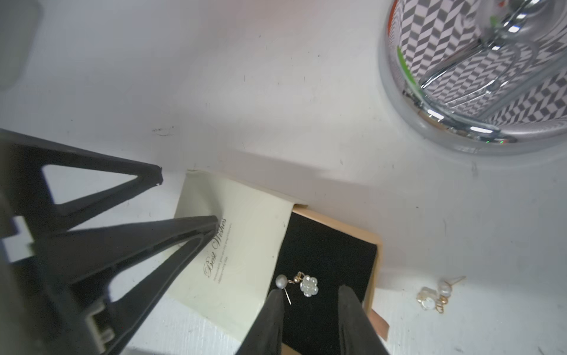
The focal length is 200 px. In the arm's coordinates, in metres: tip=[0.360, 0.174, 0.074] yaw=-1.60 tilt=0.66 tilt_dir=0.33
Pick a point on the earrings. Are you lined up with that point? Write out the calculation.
Earrings: pixel (308, 286)
Spot straight below the gripper: (309, 277)
Offset right in the image ~ -0.001 m
Offset up in the image ~ -0.004 m
Image right, in the arm's axes = (cos(yaw), sin(yaw)) = (cos(-1.60), sin(-1.60)) = (-0.029, -1.000)
Image up, in the arm's axes = (-sin(yaw), cos(yaw)) = (1.000, -0.029)
Move = offset right * image right + offset up * image up = -0.001 * (-0.029, -1.000) + (-0.004) * (1.000, -0.029) = (-0.004, 0.001) m
Goal = tip + move = (0.360, 0.174) + (-0.004, 0.001) = (0.356, 0.175) m
Distance to move = sqrt((-0.004)**2 + 0.001**2) = 0.004 m
Lined up (within 0.02 m)? 0.004 < 0.02, so yes
